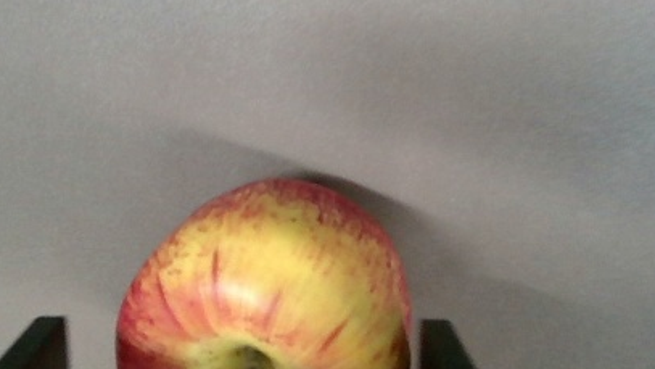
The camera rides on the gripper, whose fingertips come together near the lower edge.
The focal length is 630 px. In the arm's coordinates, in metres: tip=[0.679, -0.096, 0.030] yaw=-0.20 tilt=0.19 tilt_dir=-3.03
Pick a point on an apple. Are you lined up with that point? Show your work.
Apple: at (264, 321)
Where the gripper would land: (242, 355)
Error right in the picture: about 0.012 m
Error up in the picture: about 0.023 m
Picture right, in the arm's axes = (cos(yaw), sin(yaw)) = (cos(-0.20), sin(-0.20)) = (0.980, -0.199)
Picture up, in the arm's axes = (-sin(yaw), cos(yaw)) = (0.199, 0.980)
Move = error right * picture right + error up * picture up = 0.012 * (0.980, -0.199) + 0.023 * (0.199, 0.980) = (0.016, 0.020) m
New position = tip + move = (0.679, -0.096) + (0.016, 0.020) = (0.695, -0.076) m
Distance to move = sqrt(0.016^2 + 0.020^2) = 0.026 m
Lined up (within 0.02 m)? 0.026 >= 0.02, so no
